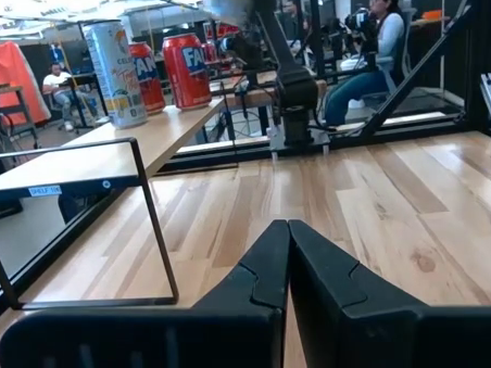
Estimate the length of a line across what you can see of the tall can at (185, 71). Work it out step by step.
Actual span ≈ 6.4 cm
Edges: (168, 75), (205, 68)
Apparent span = √((205 − 168)² + (75 − 68)²) = 38 px
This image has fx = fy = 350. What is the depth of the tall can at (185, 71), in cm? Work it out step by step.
Distance from the camera = focal length × actual span / apparent span = 350 × 6.4 / 38 = 58.9 cm
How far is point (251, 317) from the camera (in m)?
0.035
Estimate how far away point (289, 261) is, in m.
0.082
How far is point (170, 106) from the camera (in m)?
0.656
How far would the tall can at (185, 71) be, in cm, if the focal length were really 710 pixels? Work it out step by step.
Distance from the camera = focal length × actual span / apparent span = 710 × 6.4 / 38 = 119.6 cm
